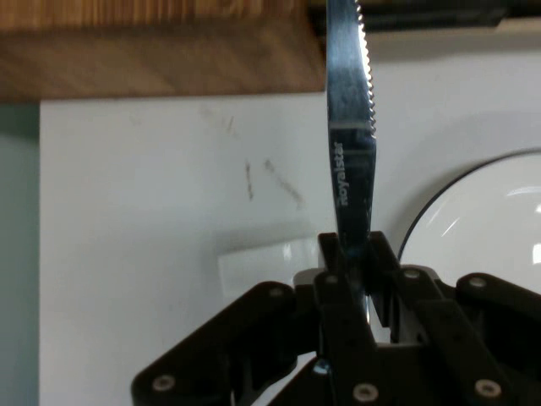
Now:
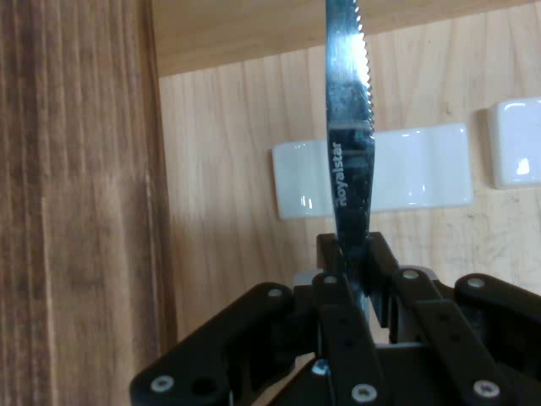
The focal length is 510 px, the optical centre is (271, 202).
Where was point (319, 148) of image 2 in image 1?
out of view
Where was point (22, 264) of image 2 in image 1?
out of view
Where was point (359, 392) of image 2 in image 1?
on the gripper
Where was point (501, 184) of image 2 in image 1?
out of view
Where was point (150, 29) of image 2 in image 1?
out of view
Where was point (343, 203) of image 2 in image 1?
moved
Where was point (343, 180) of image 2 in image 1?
moved
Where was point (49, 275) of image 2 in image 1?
out of view
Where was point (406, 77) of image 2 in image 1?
out of view
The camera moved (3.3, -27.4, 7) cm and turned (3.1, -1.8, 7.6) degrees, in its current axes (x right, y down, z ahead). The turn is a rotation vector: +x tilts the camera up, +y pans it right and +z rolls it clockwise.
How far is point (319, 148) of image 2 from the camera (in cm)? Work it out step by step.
Same point in image 1: out of view, so can't triangulate
Depth ≈ 28.0 cm
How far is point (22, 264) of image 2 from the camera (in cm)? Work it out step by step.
Same point in image 1: out of view, so can't triangulate
Depth ≈ 21.6 cm
